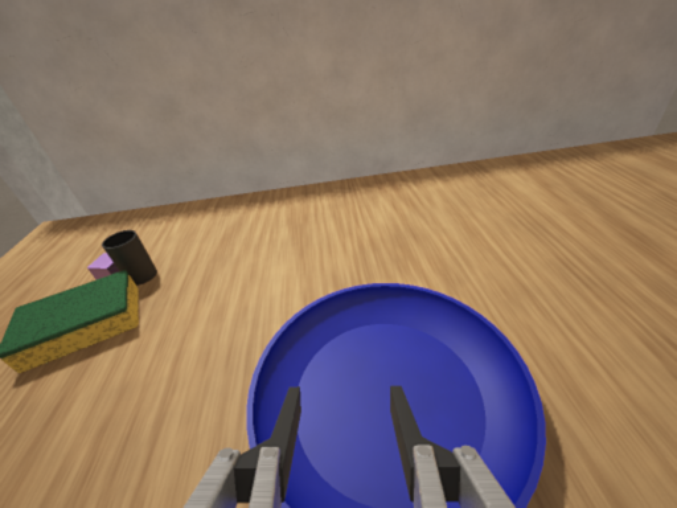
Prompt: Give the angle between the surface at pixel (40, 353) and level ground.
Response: ~89°.

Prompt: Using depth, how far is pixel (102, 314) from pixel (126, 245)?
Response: ~8.3 centimeters.

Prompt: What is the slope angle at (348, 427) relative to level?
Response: ~0°.

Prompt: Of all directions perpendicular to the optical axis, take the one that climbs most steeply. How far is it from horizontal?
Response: ~52°.

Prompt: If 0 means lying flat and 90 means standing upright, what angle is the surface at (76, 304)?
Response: ~0°.

